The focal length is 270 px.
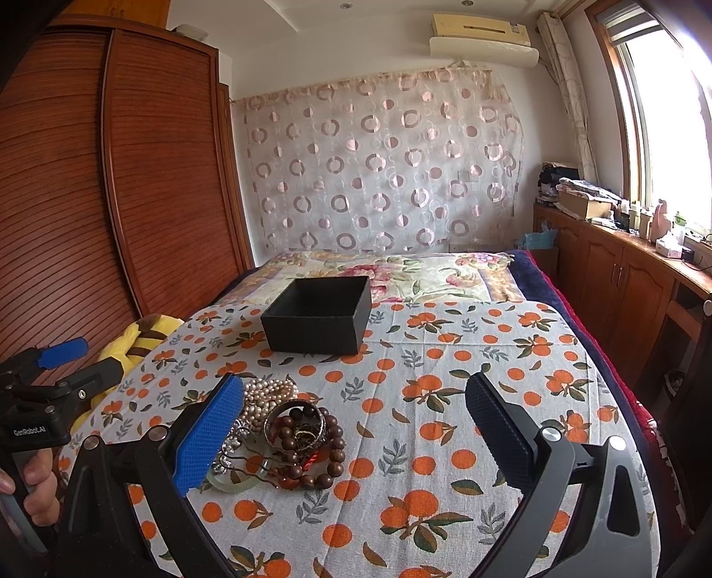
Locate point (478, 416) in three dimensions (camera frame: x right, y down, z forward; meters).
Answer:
(0.049, 0.046, 0.093)

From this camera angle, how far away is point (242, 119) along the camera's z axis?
189.5 cm

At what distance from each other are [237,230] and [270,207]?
952 mm

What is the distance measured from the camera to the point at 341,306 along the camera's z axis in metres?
0.439

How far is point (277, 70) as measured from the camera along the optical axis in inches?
65.98

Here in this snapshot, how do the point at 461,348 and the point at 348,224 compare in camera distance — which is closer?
the point at 461,348

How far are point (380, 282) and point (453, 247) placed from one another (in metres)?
1.197

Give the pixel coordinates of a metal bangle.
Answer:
[295, 422]

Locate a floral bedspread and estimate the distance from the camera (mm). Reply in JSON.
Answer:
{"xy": [400, 271], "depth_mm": 1288}

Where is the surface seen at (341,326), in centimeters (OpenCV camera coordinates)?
(-1.5, 3.2, 32.4)

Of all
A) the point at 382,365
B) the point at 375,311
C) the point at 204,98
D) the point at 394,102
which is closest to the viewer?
the point at 382,365

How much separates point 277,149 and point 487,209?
5.843 feet

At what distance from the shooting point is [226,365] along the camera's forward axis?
35.0 centimetres

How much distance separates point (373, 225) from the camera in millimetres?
2166

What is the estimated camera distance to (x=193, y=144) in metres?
0.974

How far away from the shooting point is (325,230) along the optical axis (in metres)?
2.257

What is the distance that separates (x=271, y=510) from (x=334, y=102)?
7.718ft

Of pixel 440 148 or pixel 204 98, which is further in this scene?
pixel 440 148

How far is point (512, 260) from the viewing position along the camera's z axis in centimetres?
124.3
